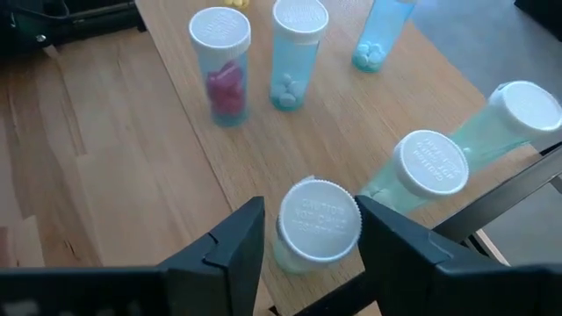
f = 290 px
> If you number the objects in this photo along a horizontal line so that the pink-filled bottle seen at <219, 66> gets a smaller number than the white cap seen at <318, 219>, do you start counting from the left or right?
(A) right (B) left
B
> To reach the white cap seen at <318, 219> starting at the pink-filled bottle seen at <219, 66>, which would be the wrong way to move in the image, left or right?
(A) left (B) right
A
